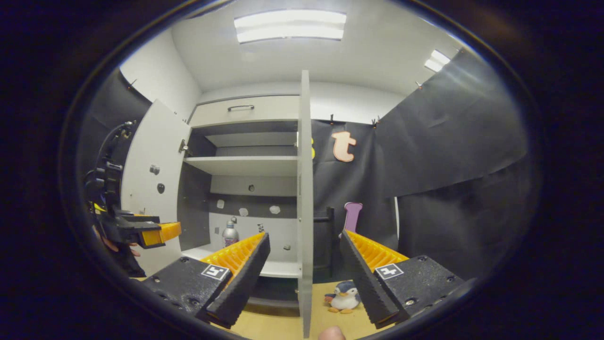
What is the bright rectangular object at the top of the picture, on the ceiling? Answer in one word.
Light
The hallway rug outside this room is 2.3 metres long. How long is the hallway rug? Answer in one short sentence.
The hallway rug is 2.3 metres long.
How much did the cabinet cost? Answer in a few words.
Can't tell from the photo
Quick sanity check: the point at (230, 234) more than 8.1 in out from the camera? Reply YES or NO.
YES.
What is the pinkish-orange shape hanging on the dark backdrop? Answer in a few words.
A letter t
